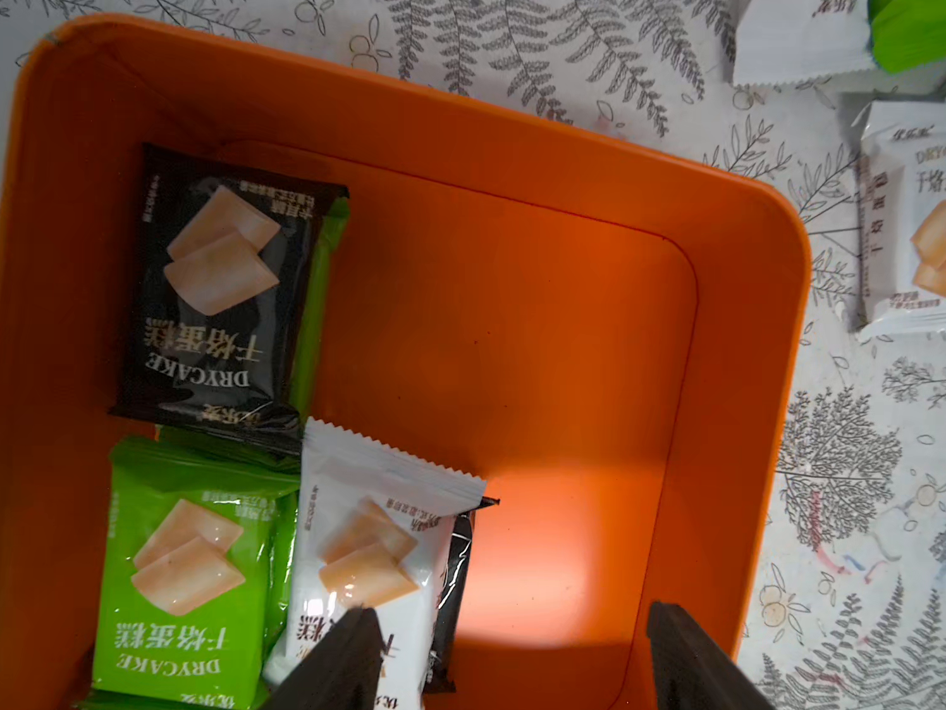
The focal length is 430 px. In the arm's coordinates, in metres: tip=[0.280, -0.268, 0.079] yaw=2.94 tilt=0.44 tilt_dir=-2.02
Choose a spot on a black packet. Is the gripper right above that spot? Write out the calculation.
Black packet: pixel (210, 336)
Where the gripper would land: (487, 517)
Error right in the image ≈ -0.079 m
Error up in the image ≈ 0.061 m
Image right, in the arm's axes = (cos(yaw), sin(yaw)) = (cos(2.94), sin(2.94)) = (-0.980, 0.200)
Image up, in the arm's axes = (-sin(yaw), cos(yaw)) = (-0.200, -0.980)
Move = error right * image right + error up * image up = -0.079 * (-0.980, 0.200) + 0.061 * (-0.200, -0.980) = (0.065, -0.076) m
Goal = tip + move = (0.280, -0.268) + (0.065, -0.076) = (0.345, -0.344) m
Distance to move = sqrt(0.065^2 + (-0.076)^2) = 0.100 m
Lined up (within 0.02 m)? 0.100 >= 0.02, so no
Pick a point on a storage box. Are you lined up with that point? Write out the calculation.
Storage box: pixel (564, 317)
Where the gripper would land: (487, 517)
Error right in the image ≈ 0.029 m
Error up in the image ≈ 0.069 m
Image right, in the arm's axes = (cos(yaw), sin(yaw)) = (cos(2.94), sin(2.94)) = (-0.980, 0.200)
Image up, in the arm's axes = (-sin(yaw), cos(yaw)) = (-0.200, -0.980)
Move = error right * image right + error up * image up = 0.029 * (-0.980, 0.200) + 0.069 * (-0.200, -0.980) = (-0.042, -0.062) m
Goal = tip + move = (0.280, -0.268) + (-0.042, -0.062) = (0.238, -0.330) m
Distance to move = sqrt((-0.042)^2 + (-0.062)^2) = 0.075 m
Lined up (within 0.02 m)? 0.075 >= 0.02, so no
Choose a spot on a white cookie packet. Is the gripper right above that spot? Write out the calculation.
White cookie packet: pixel (931, 154)
Where the gripper would land: (487, 517)
Error right in the image ≈ 0.160 m
Error up in the image ≈ 0.123 m
Image right, in the arm's axes = (cos(yaw), sin(yaw)) = (cos(2.94), sin(2.94)) = (-0.980, 0.200)
Image up, in the arm's axes = (-sin(yaw), cos(yaw)) = (-0.200, -0.980)
Move = error right * image right + error up * image up = 0.160 * (-0.980, 0.200) + 0.123 * (-0.200, -0.980) = (-0.181, -0.089) m
Goal = tip + move = (0.280, -0.268) + (-0.181, -0.089) = (0.099, -0.357) m
Distance to move = sqrt((-0.181)^2 + (-0.089)^2) = 0.202 m
Lined up (within 0.02 m)? 0.202 >= 0.02, so no
